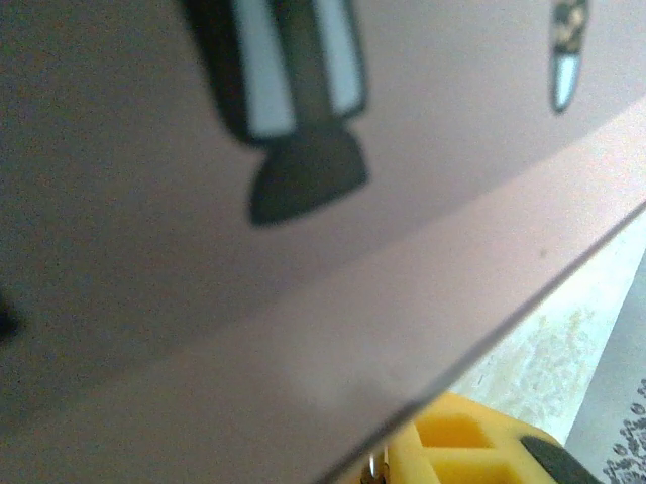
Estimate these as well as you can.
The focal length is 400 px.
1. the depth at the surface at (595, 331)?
16.5in
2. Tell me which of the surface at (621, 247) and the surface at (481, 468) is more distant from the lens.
the surface at (621, 247)
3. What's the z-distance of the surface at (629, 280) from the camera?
17.7in
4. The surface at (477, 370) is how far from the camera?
10.0in
